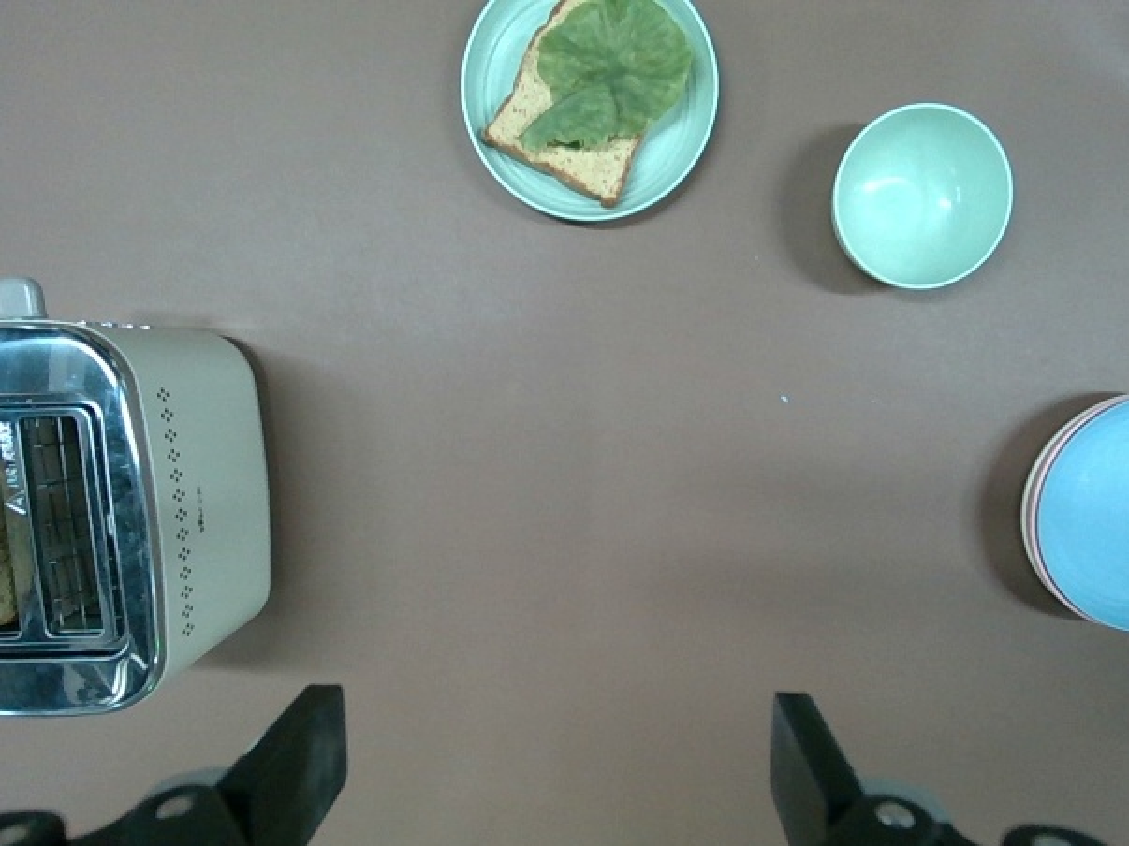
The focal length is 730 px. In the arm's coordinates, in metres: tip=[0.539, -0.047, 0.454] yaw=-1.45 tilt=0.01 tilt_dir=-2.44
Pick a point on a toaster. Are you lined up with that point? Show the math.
Toaster: at (135, 523)
Spot straight below the gripper: (591, 480)
Gap right in the picture ≈ -0.278 m
Gap up in the picture ≈ 0.000 m
Picture right, in the arm's axes = (cos(yaw), sin(yaw)) = (cos(-1.45), sin(-1.45)) = (0.121, -0.993)
Picture up, in the arm's axes = (-sin(yaw), cos(yaw)) = (0.993, 0.121)
Move = gap right * picture right + gap up * picture up = -0.278 * (0.121, -0.993) + 0.000 * (0.993, 0.121) = (-0.034, 0.276) m
Goal = tip + move = (0.539, -0.047) + (-0.034, 0.276) = (0.505, 0.229) m
Distance to move = sqrt((-0.034)^2 + 0.276^2) = 0.278 m
Lined up (within 0.02 m)? 0.278 >= 0.02, so no
